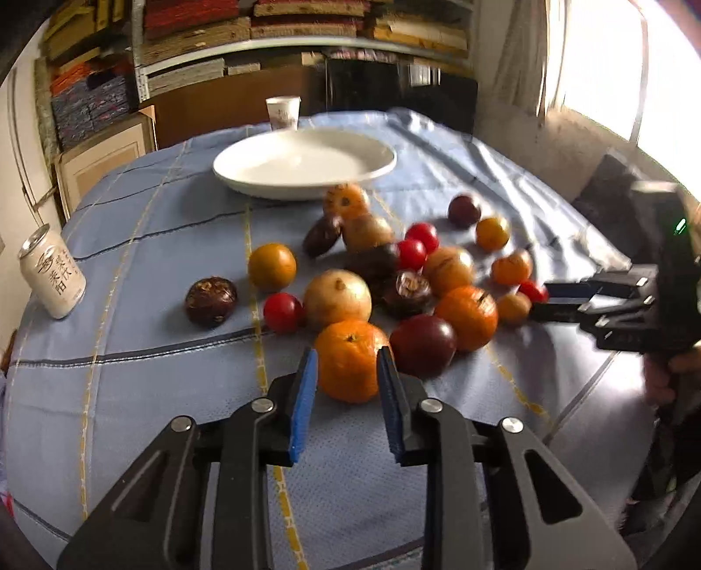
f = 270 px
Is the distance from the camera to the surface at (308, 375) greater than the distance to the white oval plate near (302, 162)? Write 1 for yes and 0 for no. 0
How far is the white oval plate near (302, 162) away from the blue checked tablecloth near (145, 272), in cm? 27.5 cm
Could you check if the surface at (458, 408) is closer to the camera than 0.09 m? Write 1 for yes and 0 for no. 0
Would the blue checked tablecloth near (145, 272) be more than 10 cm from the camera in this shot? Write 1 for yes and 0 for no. 1
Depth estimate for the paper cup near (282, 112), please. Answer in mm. 451 mm
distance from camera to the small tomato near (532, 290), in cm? 19.4 cm
